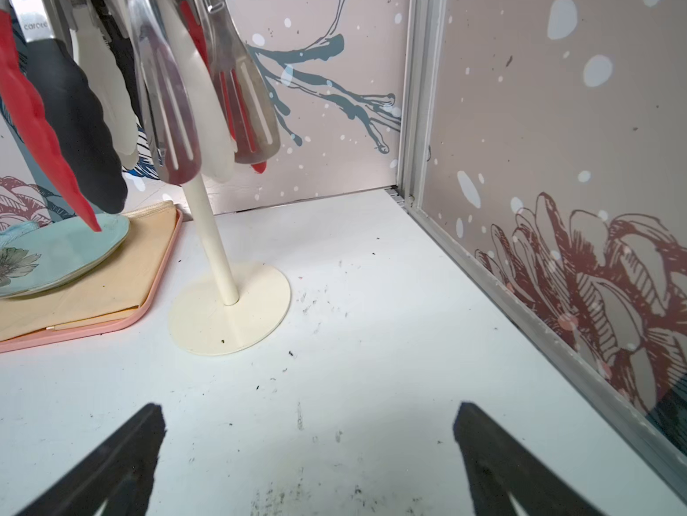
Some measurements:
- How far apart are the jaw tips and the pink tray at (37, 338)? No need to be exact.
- The pink tray is 0.37 m away.
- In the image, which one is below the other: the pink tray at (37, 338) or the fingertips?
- The fingertips appear below the pink tray at (37, 338) in the image.
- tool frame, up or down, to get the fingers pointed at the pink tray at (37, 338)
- The gripper should go down.
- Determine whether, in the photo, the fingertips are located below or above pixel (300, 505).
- The fingertips appear above pixel (300, 505) in the photo.
